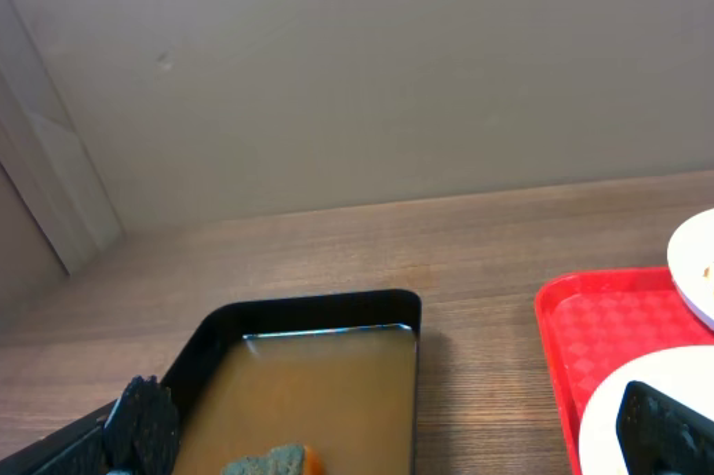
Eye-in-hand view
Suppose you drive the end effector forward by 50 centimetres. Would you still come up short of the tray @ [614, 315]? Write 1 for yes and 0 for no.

0

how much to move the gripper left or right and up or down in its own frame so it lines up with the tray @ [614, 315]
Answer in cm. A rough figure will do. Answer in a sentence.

It's 17 centimetres to the right and 13 centimetres down in the gripper's frame.

